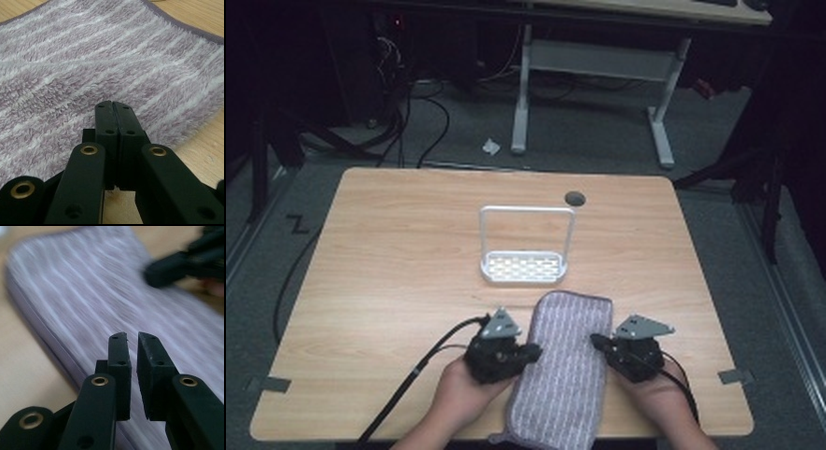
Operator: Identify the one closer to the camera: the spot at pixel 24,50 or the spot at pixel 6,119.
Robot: the spot at pixel 6,119
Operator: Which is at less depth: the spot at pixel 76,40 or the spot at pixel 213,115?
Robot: the spot at pixel 213,115
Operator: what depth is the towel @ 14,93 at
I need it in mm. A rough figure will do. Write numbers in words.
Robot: one hundred twelve millimetres
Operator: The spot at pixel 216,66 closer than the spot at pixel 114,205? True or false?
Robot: false
